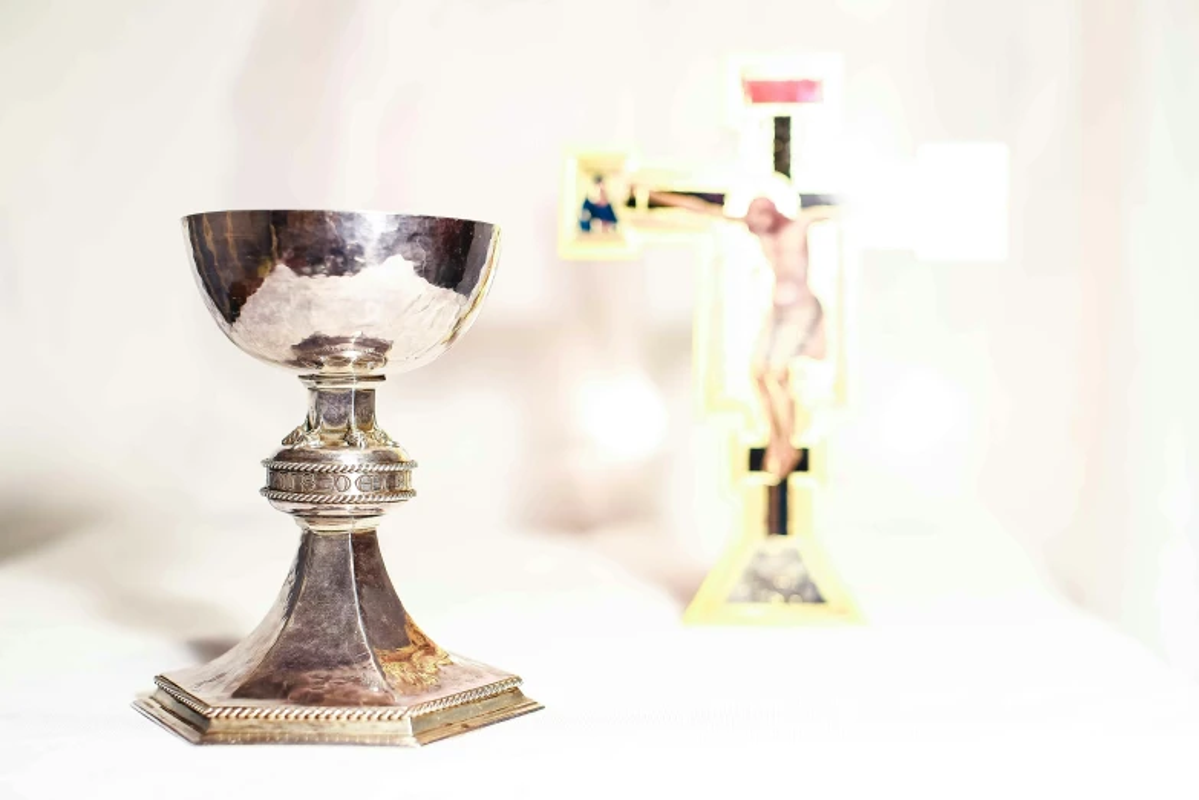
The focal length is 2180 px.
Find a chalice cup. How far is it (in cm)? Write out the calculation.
Location: (337, 478)
Edges: (333, 740), (342, 212)
Apparent size = √((342 − 333)² + (740 − 212)²) = 528 px
True size ≈ 19.6 cm
Depth = focal length × true size ÷ apparent size = 2180 × 19.6 ÷ 528 = 80.9 cm
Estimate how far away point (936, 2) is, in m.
1.137
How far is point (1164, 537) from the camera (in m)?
1.073
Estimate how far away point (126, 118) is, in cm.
116.5
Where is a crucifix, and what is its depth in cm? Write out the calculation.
Location: (778, 350)
Edges: (760, 65), (774, 621)
Apparent size = √((774 − 760)² + (621 − 65)²) = 556 px
True size ≈ 25.0 cm
Depth = focal length × true size ÷ apparent size = 2180 × 25.0 ÷ 556 = 98.0 cm
